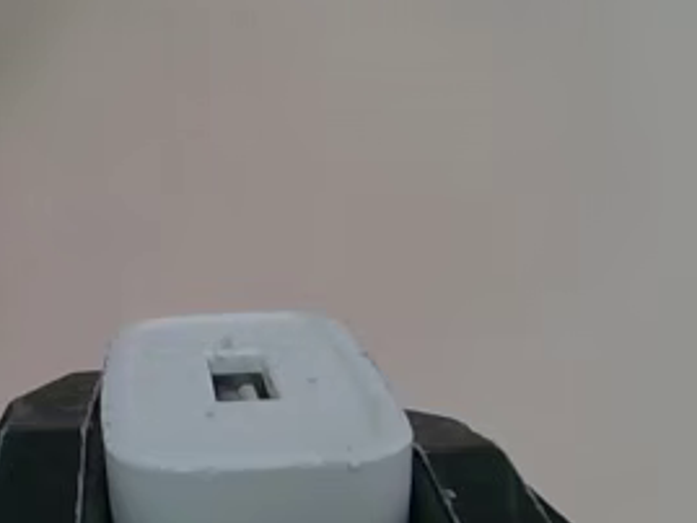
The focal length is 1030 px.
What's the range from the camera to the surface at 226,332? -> 9.2 centimeters.
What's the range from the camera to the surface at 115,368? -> 8.4 centimeters.
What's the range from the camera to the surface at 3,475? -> 7.1 centimeters.
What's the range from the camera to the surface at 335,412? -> 7.9 centimeters.
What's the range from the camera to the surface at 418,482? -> 7.8 centimeters.
